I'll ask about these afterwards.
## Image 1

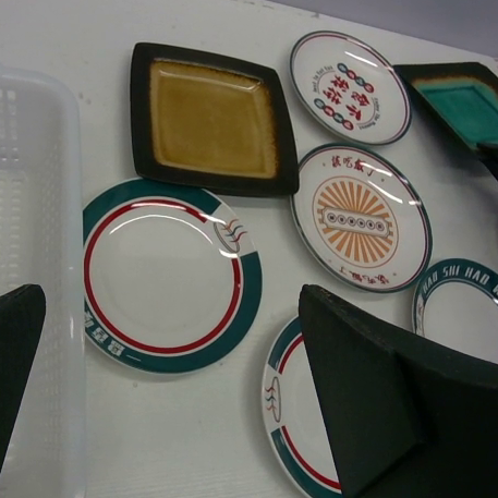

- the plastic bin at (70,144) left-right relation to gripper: left
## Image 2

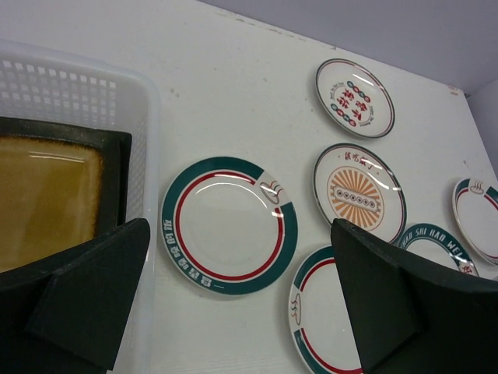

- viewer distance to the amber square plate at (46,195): 333 mm
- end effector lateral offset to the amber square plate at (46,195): left: 220 mm
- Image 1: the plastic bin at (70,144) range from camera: 328 mm
